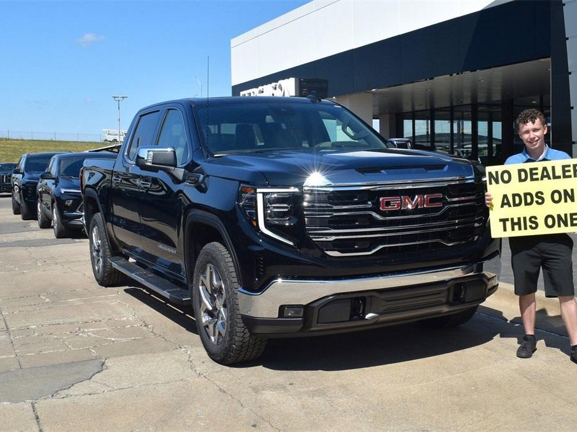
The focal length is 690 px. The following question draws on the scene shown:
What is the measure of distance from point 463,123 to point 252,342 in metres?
26.7

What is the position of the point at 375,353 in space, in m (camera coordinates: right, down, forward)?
(0.67, 1.07, 5.36)

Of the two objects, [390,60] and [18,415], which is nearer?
[18,415]

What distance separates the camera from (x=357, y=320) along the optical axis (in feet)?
14.9

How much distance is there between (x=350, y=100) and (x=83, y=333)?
19777 mm

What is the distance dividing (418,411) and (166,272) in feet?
9.50

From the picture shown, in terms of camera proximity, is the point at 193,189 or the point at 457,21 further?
the point at 457,21

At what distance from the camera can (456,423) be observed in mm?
3947

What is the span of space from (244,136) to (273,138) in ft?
0.80

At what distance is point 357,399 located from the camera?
172 inches

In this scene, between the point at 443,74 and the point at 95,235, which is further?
the point at 443,74

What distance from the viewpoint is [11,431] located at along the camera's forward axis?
157 inches

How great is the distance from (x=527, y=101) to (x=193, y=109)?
24.1 metres

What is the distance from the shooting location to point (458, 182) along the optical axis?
4.92 meters

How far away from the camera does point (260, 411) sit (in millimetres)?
4209

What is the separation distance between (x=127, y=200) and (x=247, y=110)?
175cm

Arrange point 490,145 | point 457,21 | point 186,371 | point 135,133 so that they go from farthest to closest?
1. point 490,145
2. point 457,21
3. point 135,133
4. point 186,371

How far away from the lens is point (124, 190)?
7147mm

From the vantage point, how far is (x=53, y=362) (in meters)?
5.38

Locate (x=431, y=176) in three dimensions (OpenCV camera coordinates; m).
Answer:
(0.99, -0.28, 4.78)

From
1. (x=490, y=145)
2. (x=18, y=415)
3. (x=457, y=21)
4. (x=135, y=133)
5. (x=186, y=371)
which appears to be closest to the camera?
(x=18, y=415)

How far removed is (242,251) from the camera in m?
4.61

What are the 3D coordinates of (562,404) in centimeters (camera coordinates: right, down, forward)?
(168, 116, 421)
